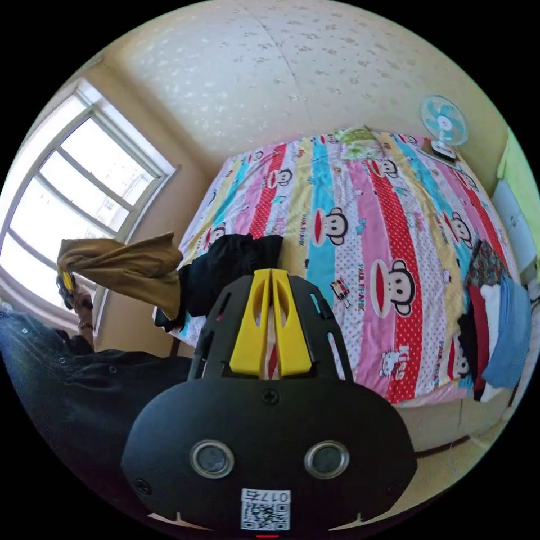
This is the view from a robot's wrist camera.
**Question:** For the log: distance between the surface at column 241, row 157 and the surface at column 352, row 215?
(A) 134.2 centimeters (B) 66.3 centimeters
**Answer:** A

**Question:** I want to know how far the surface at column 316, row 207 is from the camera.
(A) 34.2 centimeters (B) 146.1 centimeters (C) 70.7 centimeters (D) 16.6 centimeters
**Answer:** C

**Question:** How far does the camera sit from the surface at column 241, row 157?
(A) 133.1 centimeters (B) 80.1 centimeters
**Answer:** A

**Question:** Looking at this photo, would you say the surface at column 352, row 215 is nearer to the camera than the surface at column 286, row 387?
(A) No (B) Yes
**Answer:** A

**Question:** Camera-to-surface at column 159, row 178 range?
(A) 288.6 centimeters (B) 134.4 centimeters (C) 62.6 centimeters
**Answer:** B

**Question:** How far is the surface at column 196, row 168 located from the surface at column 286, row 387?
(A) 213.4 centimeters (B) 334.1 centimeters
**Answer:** A

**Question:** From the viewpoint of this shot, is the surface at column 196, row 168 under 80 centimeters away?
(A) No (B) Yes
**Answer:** A

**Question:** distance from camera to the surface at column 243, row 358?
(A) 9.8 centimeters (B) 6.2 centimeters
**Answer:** B

